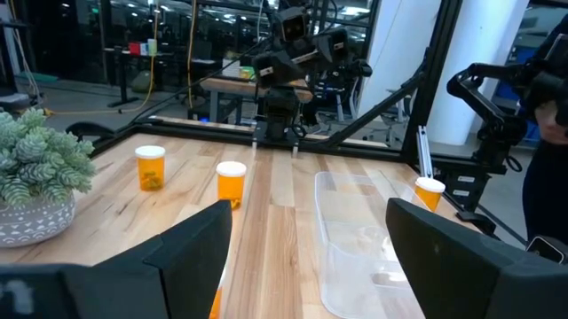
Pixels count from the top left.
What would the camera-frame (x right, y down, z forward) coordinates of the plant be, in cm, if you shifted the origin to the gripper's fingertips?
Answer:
[-26.6, -1.6, 19.3]
